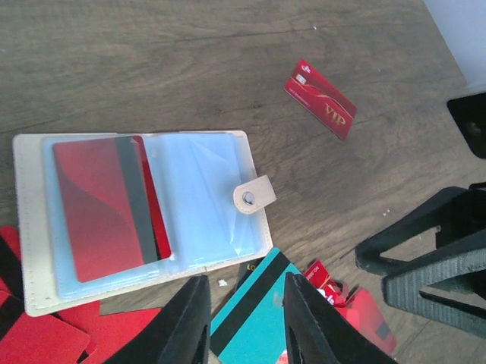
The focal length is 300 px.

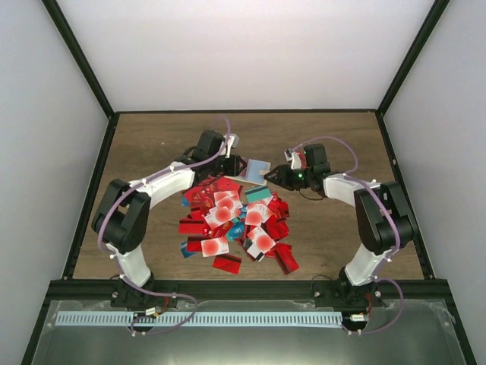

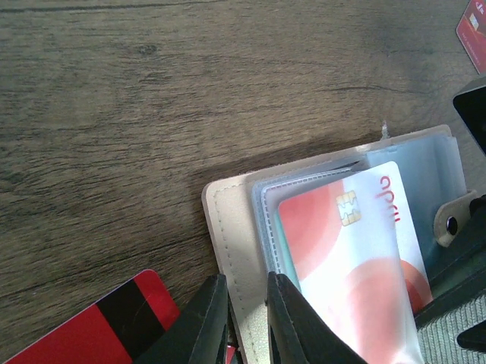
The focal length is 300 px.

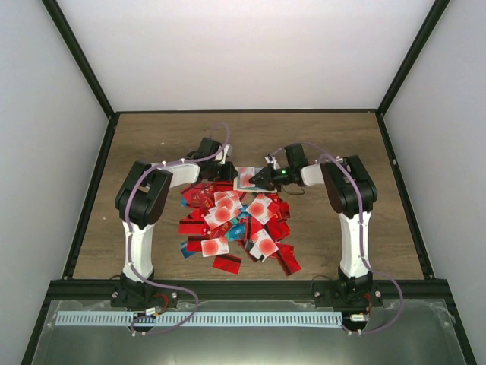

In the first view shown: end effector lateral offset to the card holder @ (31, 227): left by 5 inches
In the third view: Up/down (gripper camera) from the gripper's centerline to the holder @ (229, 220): up
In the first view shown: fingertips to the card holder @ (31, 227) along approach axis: 3 inches
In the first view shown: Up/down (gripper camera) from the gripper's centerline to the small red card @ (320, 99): up
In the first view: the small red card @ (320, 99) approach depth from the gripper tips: 10 inches
